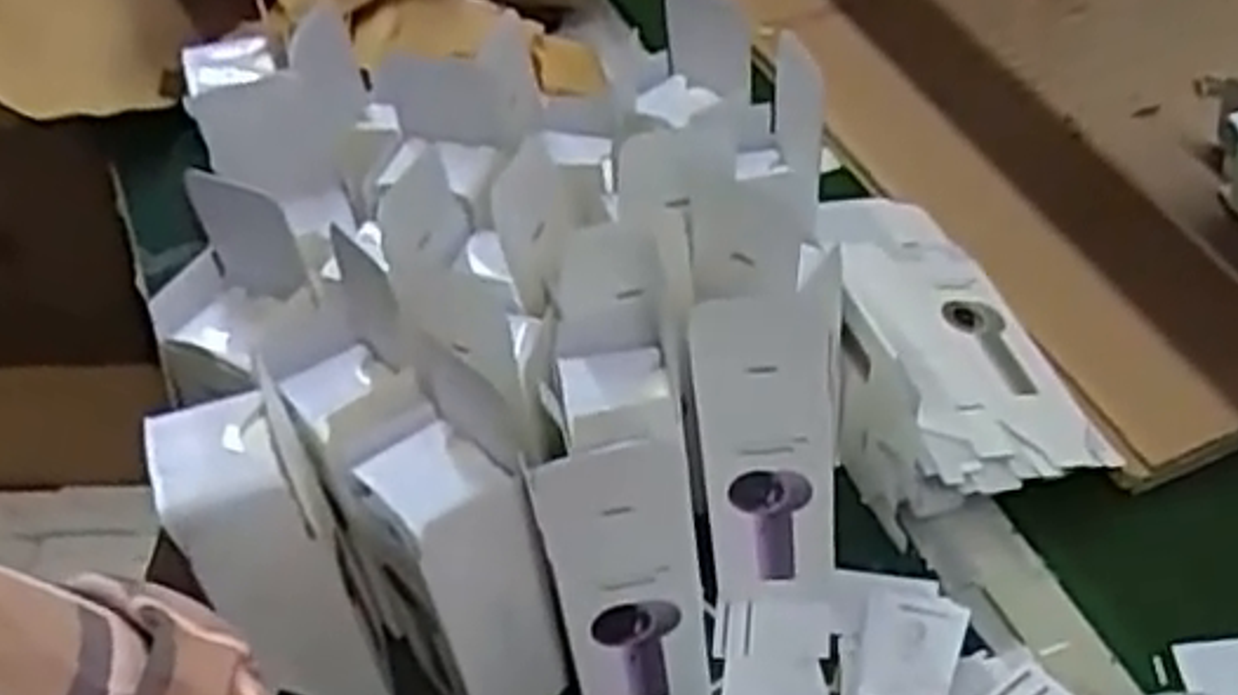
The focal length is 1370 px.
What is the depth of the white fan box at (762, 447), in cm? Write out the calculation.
Edge pixels: (832, 253), (723, 601)
True span ≈ 19.6 cm
Span in the image = √((832 − 723)² + (601 − 253)²) = 365 px
Depth = focal length × true span / span in the image = 1370 × 19.6 / 365 = 73.6 cm
